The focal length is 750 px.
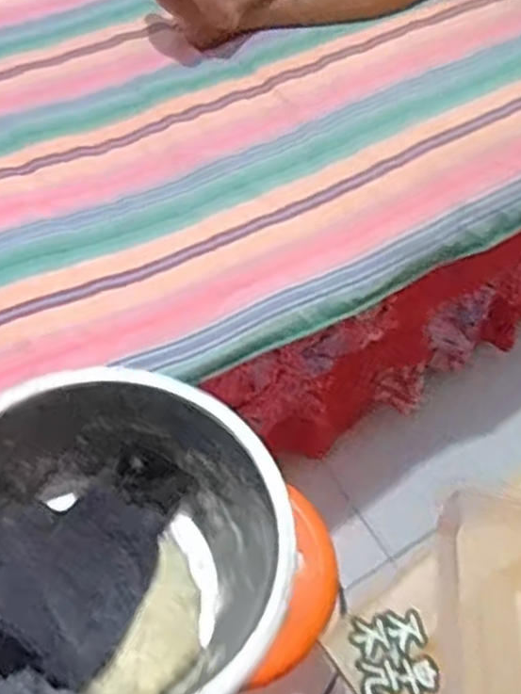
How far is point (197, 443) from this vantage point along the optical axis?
0.71m

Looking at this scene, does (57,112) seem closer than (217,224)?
No

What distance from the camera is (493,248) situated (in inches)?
45.15

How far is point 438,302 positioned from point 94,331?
1.774 ft

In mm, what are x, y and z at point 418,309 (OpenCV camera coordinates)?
(245, -60, 1164)

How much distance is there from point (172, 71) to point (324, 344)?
56.3 cm

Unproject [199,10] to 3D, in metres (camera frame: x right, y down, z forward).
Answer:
(-0.101, -0.555, 1.178)

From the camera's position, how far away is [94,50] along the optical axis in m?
1.29

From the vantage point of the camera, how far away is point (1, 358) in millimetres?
964

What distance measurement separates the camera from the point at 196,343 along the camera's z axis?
0.99 meters

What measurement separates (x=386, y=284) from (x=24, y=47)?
2.623 feet

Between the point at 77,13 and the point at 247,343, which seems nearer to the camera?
the point at 247,343

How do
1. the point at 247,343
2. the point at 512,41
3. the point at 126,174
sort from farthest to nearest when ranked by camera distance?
the point at 512,41, the point at 126,174, the point at 247,343

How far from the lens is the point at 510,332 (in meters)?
1.40

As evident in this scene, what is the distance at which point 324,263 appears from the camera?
1.05m

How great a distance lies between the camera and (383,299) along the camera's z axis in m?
1.10

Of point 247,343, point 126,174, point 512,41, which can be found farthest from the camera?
point 512,41

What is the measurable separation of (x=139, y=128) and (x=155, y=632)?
823mm

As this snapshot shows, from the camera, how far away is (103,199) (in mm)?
1106

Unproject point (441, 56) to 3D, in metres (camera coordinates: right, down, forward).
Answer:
(0.313, -0.502, 1.252)

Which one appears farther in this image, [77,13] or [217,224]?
[77,13]

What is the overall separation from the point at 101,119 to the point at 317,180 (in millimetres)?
383

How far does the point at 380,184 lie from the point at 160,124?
370 millimetres
